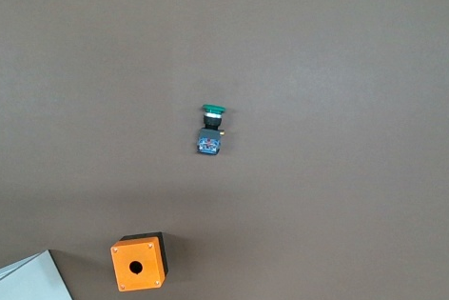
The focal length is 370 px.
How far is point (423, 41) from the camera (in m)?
0.59
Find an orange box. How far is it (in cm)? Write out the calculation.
Location: (139, 254)
Edge pixels: (114, 266), (166, 258)
Span in the image = √((166 − 114)² + (266 − 258)²) = 53 px
True span ≈ 8.4 cm
Depth = focal length × true span / span in the image = 370 × 8.4 / 53 = 58.6 cm
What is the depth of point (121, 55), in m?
0.60
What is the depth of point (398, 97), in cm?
60.4
